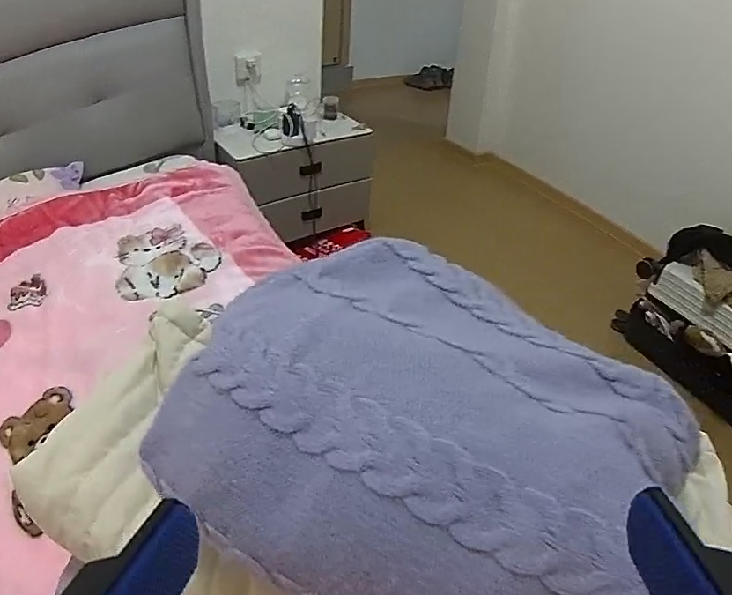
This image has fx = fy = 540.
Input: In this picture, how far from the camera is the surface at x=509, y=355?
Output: Approx. 12.1 inches
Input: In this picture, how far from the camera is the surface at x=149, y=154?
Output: Approx. 57.9 inches
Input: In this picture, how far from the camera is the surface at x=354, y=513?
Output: Approx. 9.2 inches
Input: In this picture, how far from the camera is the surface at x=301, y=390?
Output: Approx. 10.9 inches
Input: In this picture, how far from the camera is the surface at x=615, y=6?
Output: Approx. 68.3 inches
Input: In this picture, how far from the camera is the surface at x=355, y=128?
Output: Approx. 68.6 inches
